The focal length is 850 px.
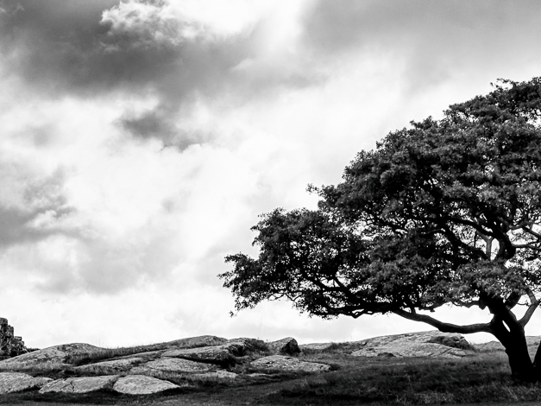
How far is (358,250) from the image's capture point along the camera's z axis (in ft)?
134

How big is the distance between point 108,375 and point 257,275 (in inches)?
376

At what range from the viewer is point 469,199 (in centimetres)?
3686

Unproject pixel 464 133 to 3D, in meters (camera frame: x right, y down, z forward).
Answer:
(8.77, -3.09, 38.23)

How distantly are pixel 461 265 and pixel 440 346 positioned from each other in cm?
2097

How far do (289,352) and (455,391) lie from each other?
19.3m

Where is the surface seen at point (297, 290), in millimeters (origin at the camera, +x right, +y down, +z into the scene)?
(1372, 4414, 42326)

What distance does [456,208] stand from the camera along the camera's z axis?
3856 centimetres

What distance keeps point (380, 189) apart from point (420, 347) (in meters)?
22.2

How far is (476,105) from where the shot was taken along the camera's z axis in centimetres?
4191

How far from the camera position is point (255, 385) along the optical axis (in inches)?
1660

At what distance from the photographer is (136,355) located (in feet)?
169

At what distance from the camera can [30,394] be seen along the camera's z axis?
40.0 meters

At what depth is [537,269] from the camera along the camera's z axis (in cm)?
3749

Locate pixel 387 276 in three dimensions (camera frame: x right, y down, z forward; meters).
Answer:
(5.19, 3.26, 37.03)

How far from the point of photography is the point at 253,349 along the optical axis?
53952mm

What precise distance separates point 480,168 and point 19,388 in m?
24.3

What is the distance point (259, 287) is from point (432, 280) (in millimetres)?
8678
